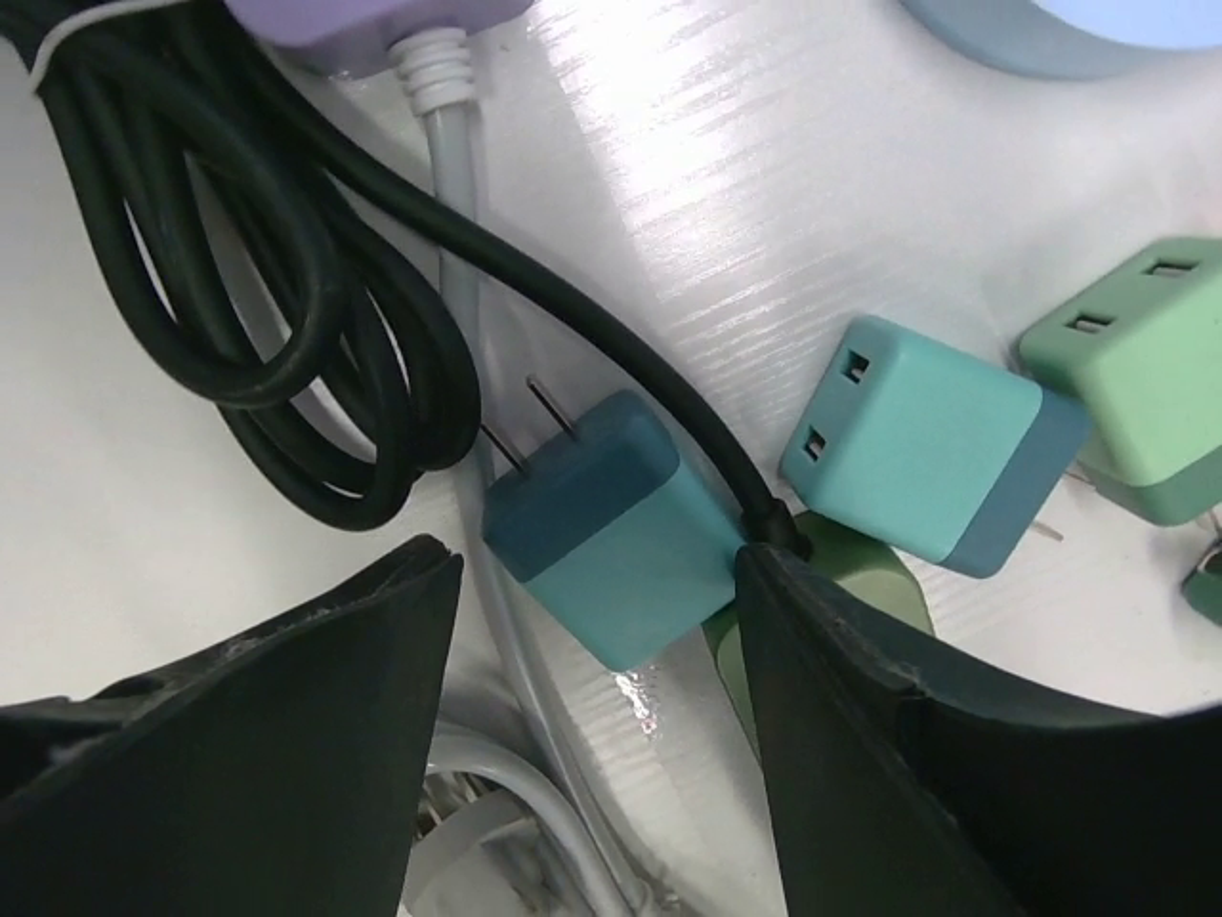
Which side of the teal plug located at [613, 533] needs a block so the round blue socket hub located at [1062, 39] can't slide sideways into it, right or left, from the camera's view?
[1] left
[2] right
[2]
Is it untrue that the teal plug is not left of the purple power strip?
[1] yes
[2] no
[2]
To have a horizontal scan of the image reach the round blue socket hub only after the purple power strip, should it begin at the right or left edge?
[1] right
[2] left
[2]
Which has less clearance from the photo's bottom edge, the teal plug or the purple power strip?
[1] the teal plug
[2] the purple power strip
[1]
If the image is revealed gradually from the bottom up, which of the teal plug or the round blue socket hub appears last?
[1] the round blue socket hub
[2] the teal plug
[1]
